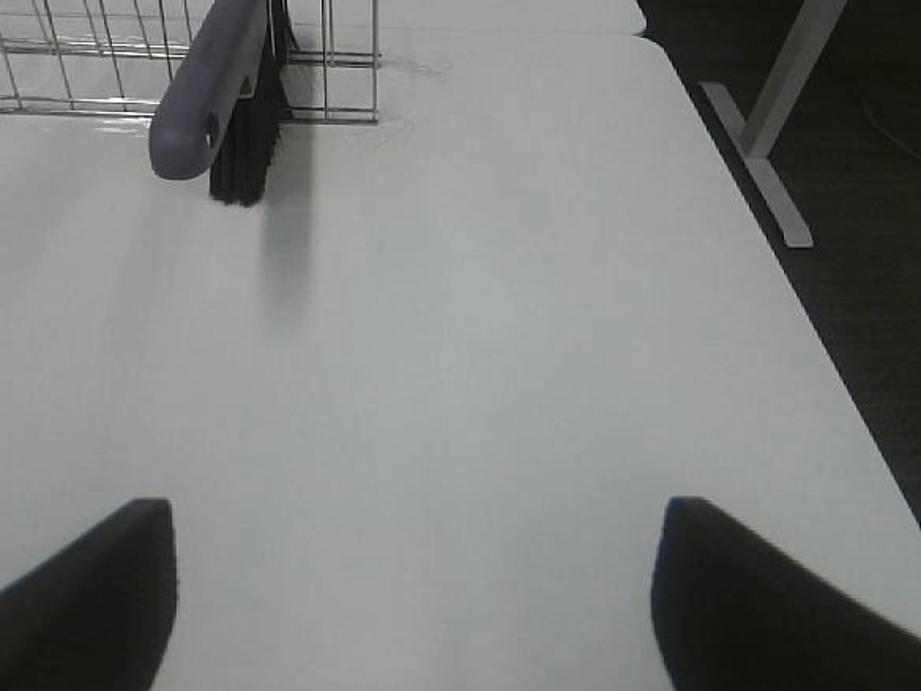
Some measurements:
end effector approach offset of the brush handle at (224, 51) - 0.357 m
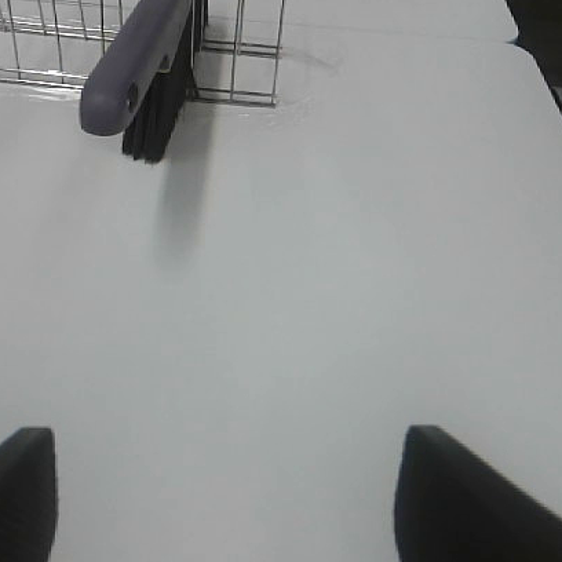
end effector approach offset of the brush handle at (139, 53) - 0.330 m
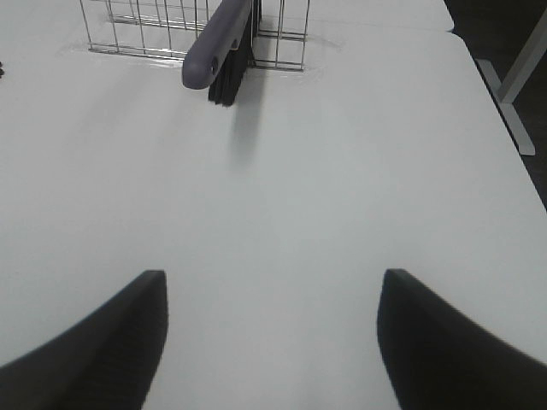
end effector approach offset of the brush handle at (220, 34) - 0.339 m
